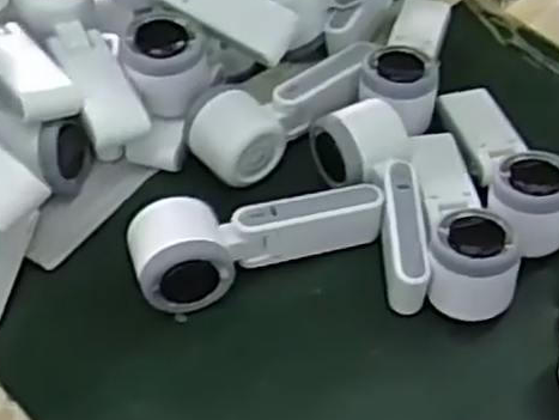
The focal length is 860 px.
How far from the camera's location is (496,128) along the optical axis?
2.094 ft

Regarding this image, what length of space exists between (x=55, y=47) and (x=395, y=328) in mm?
309

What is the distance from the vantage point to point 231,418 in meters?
0.510

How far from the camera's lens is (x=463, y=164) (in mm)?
605

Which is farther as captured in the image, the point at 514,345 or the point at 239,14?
the point at 239,14

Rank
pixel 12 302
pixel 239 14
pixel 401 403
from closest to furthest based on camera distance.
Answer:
pixel 401 403
pixel 12 302
pixel 239 14

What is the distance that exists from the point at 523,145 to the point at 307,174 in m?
0.162

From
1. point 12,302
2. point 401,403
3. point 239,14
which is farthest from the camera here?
point 239,14

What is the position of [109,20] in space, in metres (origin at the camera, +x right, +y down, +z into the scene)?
(-0.126, -0.141, 0.680)

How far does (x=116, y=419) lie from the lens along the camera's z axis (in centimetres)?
51.6

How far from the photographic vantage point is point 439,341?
21.39 inches

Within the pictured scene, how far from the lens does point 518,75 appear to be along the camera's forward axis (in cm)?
73.6

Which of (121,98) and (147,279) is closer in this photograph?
(147,279)

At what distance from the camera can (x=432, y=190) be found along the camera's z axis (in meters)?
0.590

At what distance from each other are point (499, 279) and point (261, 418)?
174mm

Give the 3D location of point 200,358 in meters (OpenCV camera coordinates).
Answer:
(-0.049, 0.094, 0.541)

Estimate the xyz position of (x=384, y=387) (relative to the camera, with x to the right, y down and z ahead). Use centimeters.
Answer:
(6.5, 10.9, 51.7)

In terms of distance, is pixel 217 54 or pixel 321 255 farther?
pixel 217 54

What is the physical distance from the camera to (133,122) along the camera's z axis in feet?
1.982

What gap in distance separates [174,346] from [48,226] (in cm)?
13.5

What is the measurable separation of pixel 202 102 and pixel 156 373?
20.2cm

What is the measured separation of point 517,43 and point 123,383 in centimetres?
45.0

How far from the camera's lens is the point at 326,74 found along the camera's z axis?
65.8 centimetres
